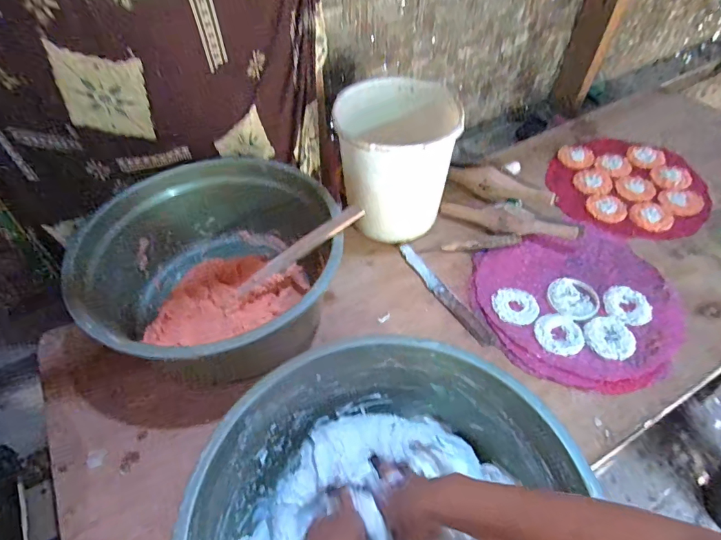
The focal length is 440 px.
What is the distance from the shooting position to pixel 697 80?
1.534m

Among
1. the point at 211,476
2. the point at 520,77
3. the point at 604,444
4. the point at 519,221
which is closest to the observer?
the point at 211,476

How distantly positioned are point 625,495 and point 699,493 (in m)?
0.250

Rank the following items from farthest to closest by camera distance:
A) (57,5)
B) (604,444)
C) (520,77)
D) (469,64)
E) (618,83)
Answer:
1. (618,83)
2. (520,77)
3. (469,64)
4. (604,444)
5. (57,5)

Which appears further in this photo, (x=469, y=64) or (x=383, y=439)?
(x=469, y=64)

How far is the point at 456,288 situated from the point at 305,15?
53.0 centimetres

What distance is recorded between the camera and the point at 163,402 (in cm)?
69.6

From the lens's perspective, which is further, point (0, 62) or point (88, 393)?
point (88, 393)

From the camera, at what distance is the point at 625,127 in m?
1.132

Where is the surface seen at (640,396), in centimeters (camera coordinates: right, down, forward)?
(44.1, 19.9, 69.0)

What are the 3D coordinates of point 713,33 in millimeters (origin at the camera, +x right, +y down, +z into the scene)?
(1236, -830, 1526)

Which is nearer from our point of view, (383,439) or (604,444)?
(383,439)

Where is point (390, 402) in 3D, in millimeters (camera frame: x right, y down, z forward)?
(44, 195, 645)

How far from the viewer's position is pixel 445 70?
109.2cm

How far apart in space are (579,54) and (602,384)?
39.47 inches

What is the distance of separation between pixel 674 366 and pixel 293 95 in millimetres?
796

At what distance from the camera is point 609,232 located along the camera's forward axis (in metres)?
0.917

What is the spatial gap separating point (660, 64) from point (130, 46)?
1681 millimetres

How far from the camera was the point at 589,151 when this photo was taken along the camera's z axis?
1.071 m

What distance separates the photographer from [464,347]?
0.752 meters

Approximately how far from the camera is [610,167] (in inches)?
40.59

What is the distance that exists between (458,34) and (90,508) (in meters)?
1.154

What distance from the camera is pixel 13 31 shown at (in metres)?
0.533
